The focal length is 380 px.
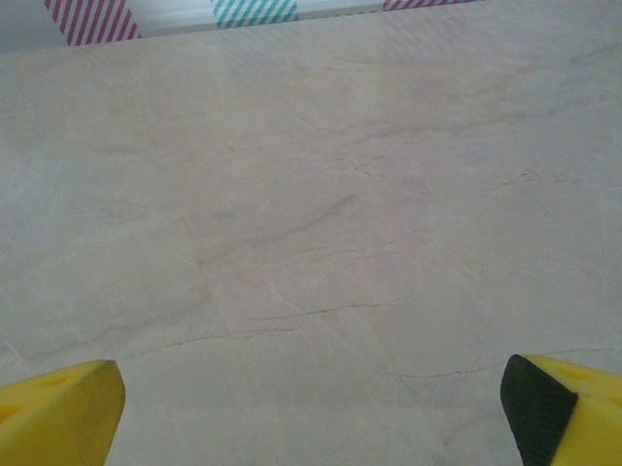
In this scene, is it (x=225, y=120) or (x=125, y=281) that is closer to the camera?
(x=125, y=281)

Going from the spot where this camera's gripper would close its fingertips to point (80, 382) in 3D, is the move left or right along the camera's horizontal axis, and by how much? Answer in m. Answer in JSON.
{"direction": "left", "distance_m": 0.048}

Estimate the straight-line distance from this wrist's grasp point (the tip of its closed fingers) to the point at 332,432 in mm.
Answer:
67

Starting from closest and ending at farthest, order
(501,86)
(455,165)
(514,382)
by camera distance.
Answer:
1. (514,382)
2. (455,165)
3. (501,86)

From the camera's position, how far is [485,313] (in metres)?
0.168

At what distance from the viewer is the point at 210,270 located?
200 millimetres

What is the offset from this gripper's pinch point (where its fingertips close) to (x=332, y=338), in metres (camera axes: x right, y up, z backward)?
(0.010, -0.011, -0.076)

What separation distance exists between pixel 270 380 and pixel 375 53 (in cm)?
27.5

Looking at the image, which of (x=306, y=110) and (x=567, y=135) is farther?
(x=306, y=110)

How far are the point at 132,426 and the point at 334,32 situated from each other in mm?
344

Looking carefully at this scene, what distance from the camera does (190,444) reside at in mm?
149

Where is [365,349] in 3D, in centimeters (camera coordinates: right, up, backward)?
(2.6, -4.9, -16.4)

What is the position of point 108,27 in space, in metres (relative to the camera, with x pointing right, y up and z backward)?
(-0.213, 0.223, -0.407)

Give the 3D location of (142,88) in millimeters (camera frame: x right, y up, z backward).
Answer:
(-142, 126, -329)

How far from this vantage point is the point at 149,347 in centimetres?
17.7

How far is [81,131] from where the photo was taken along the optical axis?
298 millimetres

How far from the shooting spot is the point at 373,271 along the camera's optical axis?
18.8 cm

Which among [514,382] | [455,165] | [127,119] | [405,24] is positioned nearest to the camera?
[514,382]

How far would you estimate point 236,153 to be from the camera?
25.7cm

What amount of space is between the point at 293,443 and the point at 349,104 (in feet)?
0.730

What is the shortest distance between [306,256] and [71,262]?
5.28 inches

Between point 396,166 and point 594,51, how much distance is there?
0.195 metres

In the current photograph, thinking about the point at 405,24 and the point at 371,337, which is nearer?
the point at 371,337

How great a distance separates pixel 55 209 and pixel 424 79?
274 mm

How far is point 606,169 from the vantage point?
0.211m

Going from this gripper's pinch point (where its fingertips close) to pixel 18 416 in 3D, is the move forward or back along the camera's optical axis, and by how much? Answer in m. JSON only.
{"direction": "back", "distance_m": 0.025}

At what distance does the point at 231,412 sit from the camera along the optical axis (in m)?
0.154
